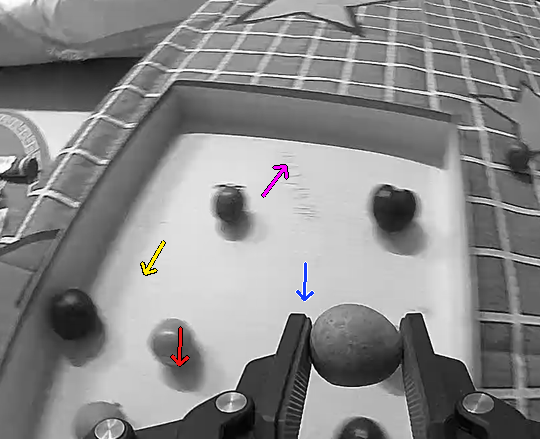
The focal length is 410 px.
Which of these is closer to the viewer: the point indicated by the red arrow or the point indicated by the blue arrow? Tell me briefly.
The nearer one is the point indicated by the red arrow.
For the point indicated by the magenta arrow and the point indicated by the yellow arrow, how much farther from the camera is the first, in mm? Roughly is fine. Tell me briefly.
The point indicated by the magenta arrow is 46 millimeters farther back.
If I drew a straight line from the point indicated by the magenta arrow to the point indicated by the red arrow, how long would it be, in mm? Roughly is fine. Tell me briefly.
Looks like 144 millimeters.
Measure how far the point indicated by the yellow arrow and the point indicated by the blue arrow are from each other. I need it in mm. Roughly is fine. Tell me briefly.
The distance is about 90 millimeters.
